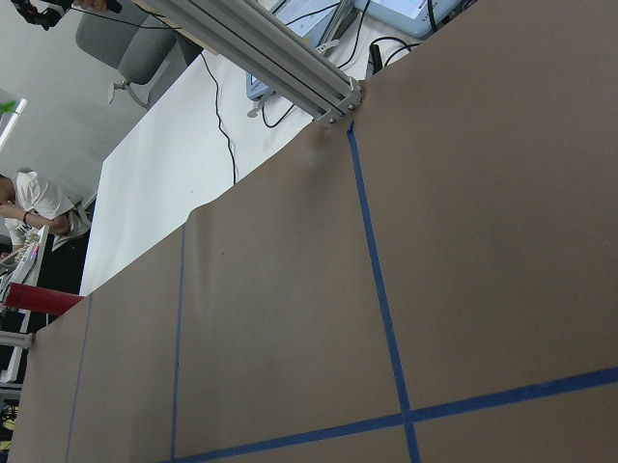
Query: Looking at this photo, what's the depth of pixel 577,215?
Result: Roughly 35.2 cm from the viewpoint.
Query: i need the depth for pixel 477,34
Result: Looks like 47.5 cm.
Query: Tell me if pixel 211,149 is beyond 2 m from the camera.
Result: No.
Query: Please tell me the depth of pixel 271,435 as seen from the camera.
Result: It's roughly 51.5 cm from the lens.
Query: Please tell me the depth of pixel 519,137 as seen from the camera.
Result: 40.6 cm.
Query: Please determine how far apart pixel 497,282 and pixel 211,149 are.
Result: Around 84.2 cm, point to point.
